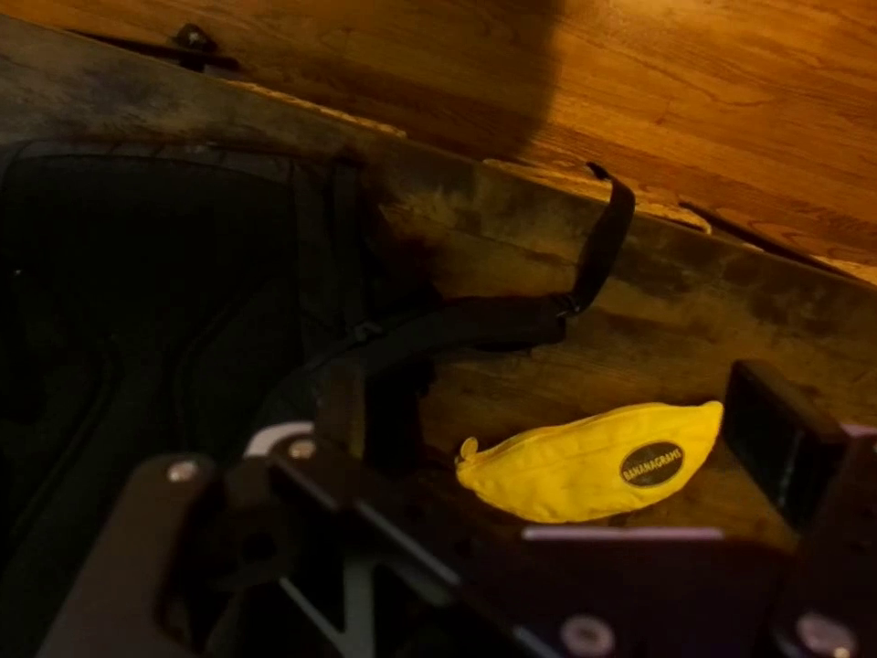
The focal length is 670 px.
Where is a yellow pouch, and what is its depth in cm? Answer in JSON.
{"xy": [586, 469], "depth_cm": 51.5}
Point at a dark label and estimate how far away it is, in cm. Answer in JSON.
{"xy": [651, 464], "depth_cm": 50.8}
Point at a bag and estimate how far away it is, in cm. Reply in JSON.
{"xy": [103, 309], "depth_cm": 45.4}
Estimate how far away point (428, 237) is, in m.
0.521
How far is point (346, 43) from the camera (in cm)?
118.2
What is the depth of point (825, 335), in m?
0.523
